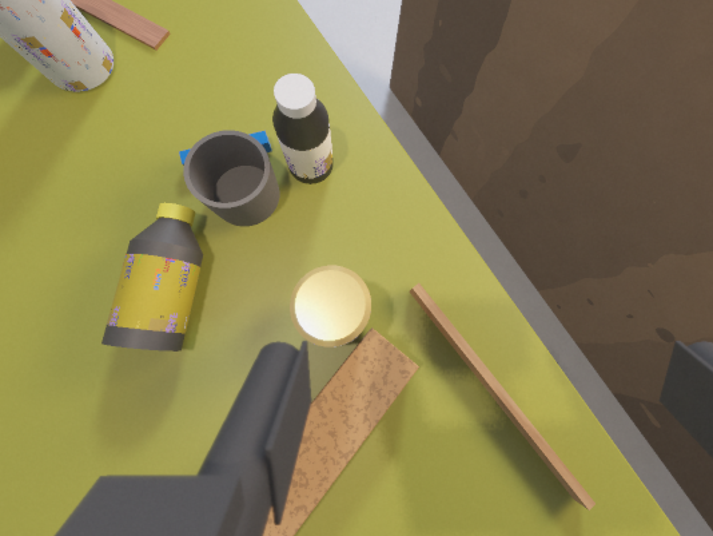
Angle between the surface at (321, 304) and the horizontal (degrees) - 0°
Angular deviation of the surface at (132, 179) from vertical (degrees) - 90°
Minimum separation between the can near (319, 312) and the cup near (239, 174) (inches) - 4 inches
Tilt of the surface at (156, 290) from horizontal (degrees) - 25°
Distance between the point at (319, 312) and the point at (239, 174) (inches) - 9 inches
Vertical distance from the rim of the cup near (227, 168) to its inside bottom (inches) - 2 inches
